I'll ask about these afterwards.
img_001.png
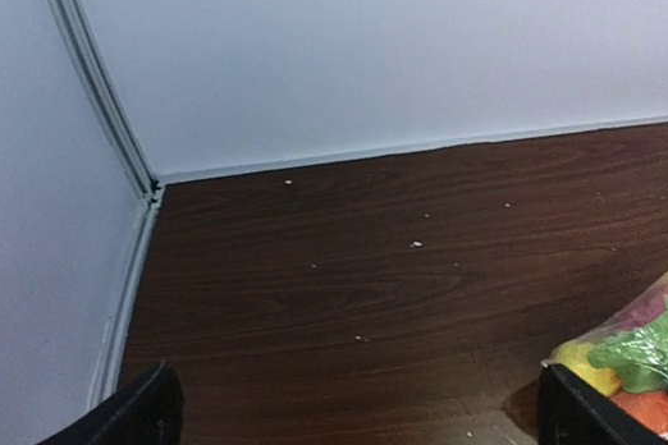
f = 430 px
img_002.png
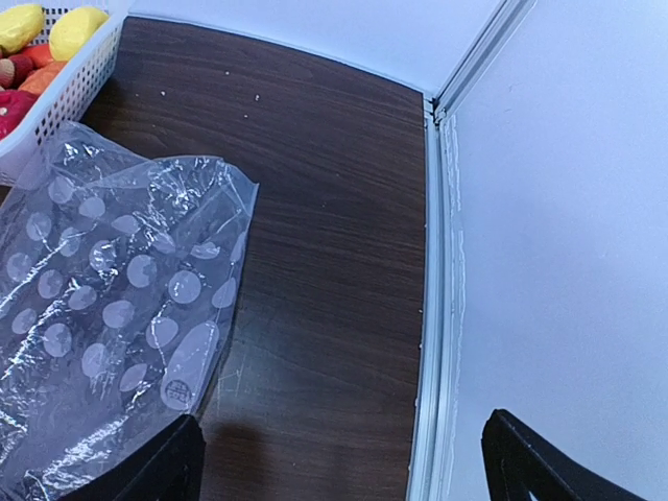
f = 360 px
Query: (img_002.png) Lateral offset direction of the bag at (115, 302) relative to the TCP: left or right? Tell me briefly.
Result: That's left.
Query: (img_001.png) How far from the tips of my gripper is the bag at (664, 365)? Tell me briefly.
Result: Something like 28.4 cm.
